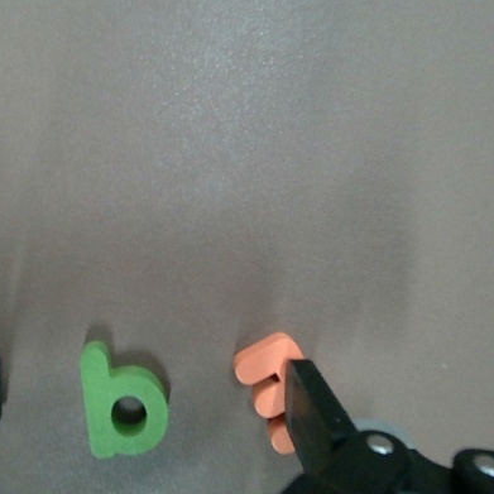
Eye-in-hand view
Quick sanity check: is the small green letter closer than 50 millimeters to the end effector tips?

Yes.

